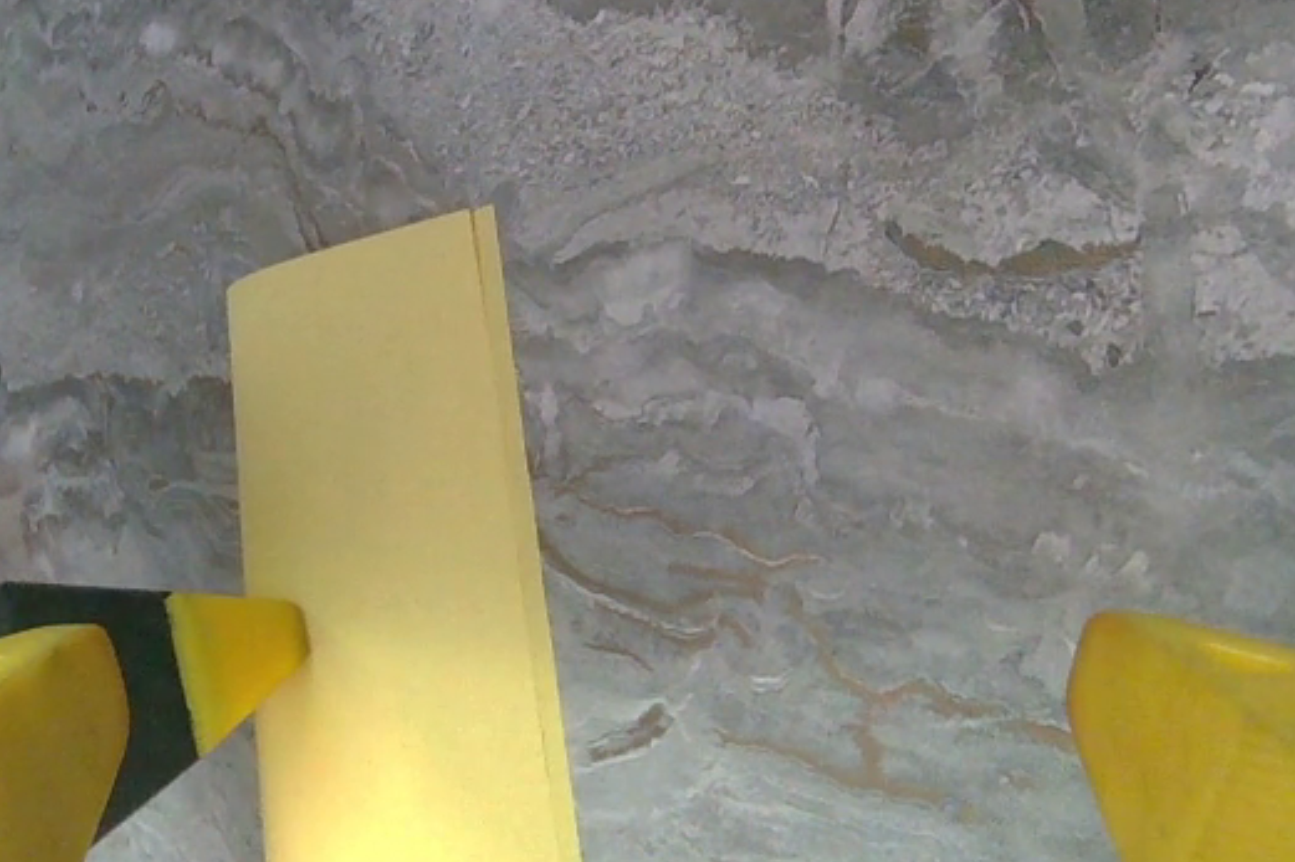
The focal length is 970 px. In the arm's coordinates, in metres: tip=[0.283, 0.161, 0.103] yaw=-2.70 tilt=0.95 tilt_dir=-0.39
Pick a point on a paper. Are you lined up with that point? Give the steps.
Paper: pixel (411, 746)
Going straight down, the gripper lands at: (968, 594)
Gap right in the image ≈ -0.143 m
Gap up in the image ≈ -0.042 m
Image right, in the arm's axes = (cos(yaw), sin(yaw)) = (cos(-2.70), sin(-2.70)) = (-0.904, -0.427)
Image up, in the arm's axes = (-sin(yaw), cos(yaw)) = (0.427, -0.904)
Move = gap right × image right + gap up × image up = -0.143 × (-0.904, -0.427) + (-0.042) × (0.427, -0.904) = (0.111, 0.099) m
Target = tip + move = (0.283, 0.161) + (0.111, 0.099) = (0.394, 0.260) m
Distance to move = √(0.111² + 0.099²) = 0.149 m
Lined up (within 0.02 m)? 0.149 ≥ 0.02, so no
